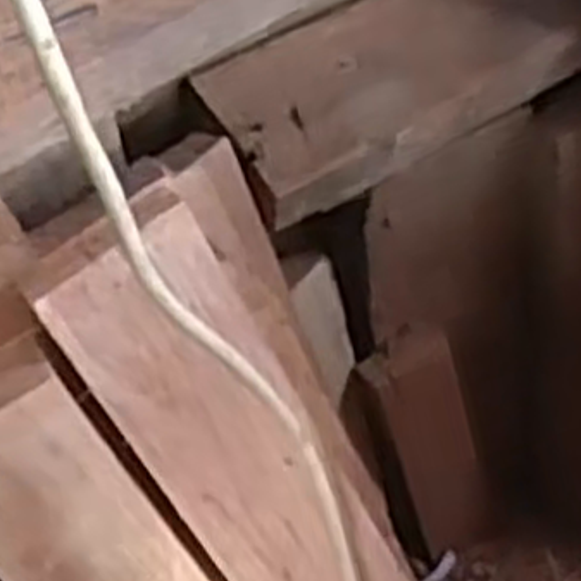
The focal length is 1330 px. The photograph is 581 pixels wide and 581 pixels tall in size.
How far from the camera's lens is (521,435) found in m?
1.256

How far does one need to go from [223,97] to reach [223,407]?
0.304 meters

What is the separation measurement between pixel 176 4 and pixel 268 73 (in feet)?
0.850

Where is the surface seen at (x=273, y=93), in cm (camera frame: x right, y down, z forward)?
(-1.2, -13.9, 94.7)

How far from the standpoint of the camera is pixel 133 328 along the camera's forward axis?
667 millimetres

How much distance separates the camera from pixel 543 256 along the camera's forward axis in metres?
1.129

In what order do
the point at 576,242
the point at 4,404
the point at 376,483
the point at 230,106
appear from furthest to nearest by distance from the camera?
1. the point at 376,483
2. the point at 576,242
3. the point at 230,106
4. the point at 4,404

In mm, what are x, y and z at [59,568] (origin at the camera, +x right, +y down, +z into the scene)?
(-129, 155, 734)

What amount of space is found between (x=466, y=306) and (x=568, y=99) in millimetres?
216

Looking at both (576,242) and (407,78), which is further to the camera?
(576,242)

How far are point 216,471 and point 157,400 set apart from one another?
0.061m

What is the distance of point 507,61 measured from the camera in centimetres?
99.9

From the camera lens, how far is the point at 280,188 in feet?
2.955

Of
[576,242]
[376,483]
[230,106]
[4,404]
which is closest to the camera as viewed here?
[4,404]

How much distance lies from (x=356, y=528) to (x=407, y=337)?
367 mm

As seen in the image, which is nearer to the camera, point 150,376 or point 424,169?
point 150,376

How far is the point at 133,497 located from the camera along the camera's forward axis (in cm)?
72.8

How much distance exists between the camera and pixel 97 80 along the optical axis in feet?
2.276

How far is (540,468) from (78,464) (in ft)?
2.263

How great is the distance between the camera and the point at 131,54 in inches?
27.49

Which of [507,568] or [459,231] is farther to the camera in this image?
[507,568]

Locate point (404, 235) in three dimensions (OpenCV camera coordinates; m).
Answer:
(0.098, -0.047, 1.148)

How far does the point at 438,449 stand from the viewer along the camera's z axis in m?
1.258
